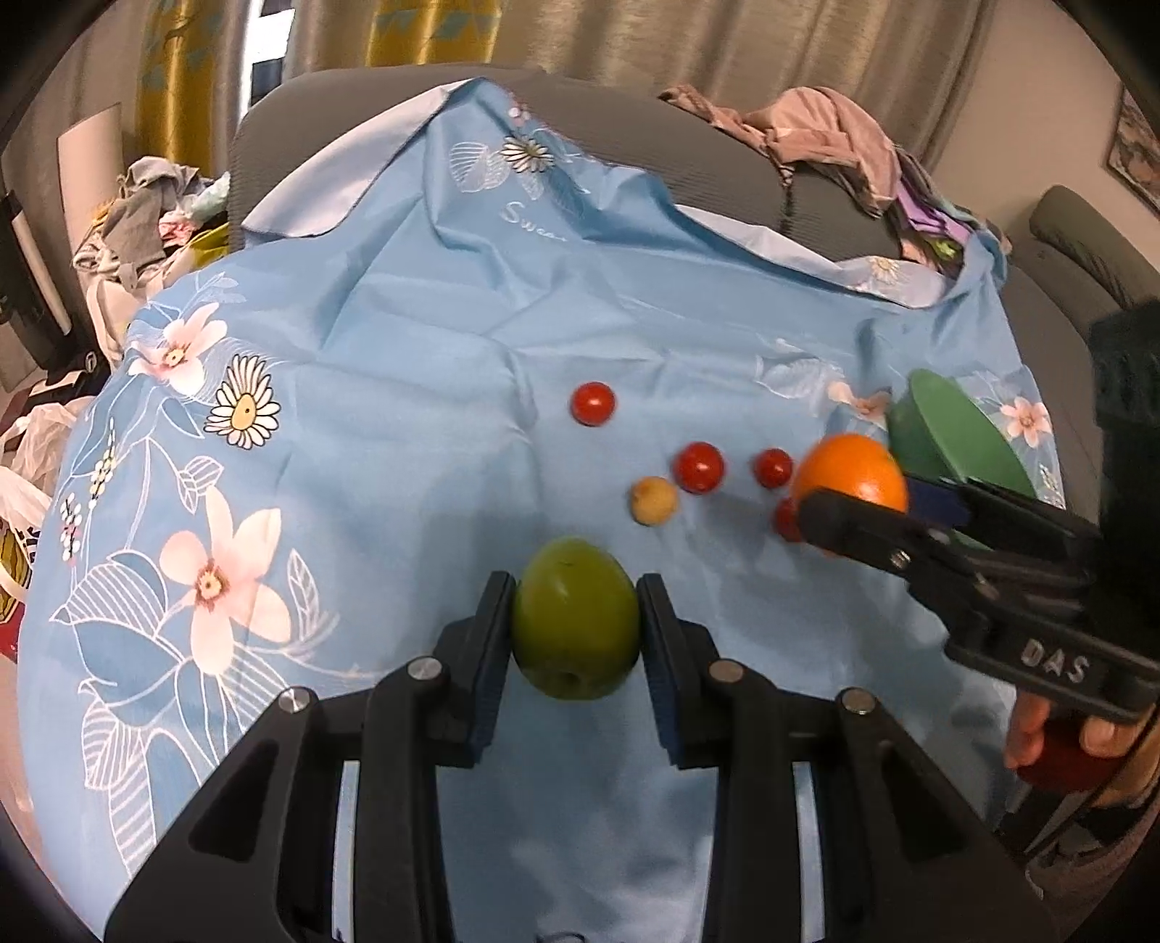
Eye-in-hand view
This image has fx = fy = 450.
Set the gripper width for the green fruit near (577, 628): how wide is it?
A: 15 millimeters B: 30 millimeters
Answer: B
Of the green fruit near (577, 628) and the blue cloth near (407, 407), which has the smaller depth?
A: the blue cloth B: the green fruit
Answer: B
